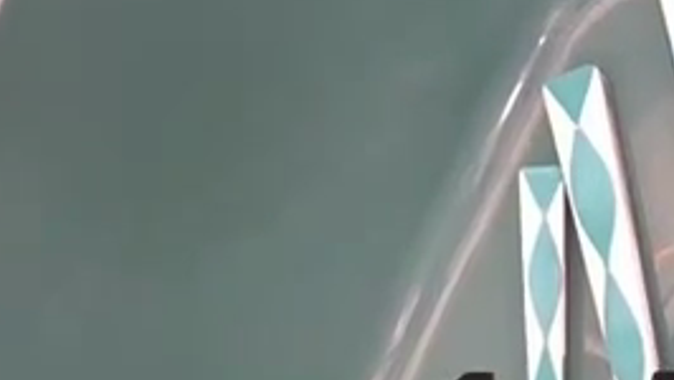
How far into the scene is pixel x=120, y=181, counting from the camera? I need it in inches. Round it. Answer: 6
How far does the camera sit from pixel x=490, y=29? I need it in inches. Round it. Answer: 8
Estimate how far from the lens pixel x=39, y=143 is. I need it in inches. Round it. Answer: 5
